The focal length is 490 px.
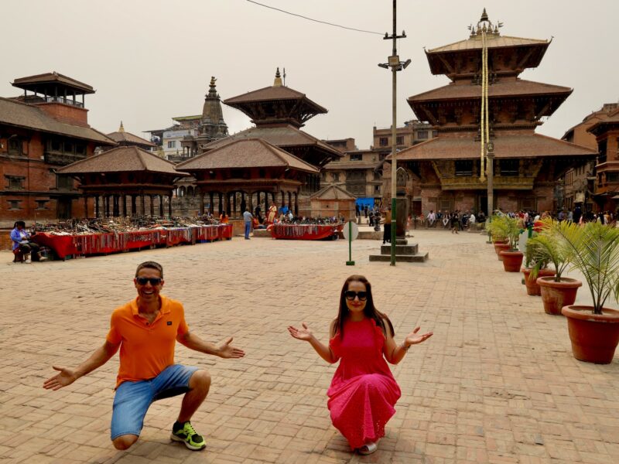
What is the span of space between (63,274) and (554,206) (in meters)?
36.7

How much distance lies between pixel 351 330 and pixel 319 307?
5173mm

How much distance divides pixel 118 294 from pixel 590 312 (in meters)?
8.76

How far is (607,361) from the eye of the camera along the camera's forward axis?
5.72 meters

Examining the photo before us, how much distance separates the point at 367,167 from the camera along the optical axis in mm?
69062

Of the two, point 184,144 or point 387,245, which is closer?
point 387,245

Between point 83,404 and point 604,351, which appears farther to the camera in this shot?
point 604,351

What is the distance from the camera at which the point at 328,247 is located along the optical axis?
21.7 meters

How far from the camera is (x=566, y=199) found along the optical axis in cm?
6581

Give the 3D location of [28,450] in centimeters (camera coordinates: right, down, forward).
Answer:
(-217, 169, 375)

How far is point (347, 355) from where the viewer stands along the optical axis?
3.88 metres

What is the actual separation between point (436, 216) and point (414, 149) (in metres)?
5.58

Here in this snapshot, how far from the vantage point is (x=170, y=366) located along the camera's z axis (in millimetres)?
3895

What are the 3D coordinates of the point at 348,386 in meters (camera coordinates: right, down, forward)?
(0.30, 1.19, 3.75)

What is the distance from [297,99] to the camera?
45.7 meters

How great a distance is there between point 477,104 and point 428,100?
384 centimetres

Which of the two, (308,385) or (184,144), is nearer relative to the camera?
(308,385)

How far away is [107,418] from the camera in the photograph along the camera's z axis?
4355 mm

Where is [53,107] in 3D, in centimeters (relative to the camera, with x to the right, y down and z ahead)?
(-2204, -1070, 4197)

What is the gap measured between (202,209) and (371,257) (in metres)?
21.4

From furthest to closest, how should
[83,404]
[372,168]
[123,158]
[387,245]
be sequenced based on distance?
[372,168], [123,158], [387,245], [83,404]

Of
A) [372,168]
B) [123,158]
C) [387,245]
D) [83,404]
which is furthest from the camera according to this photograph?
[372,168]

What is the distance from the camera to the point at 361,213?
6912cm
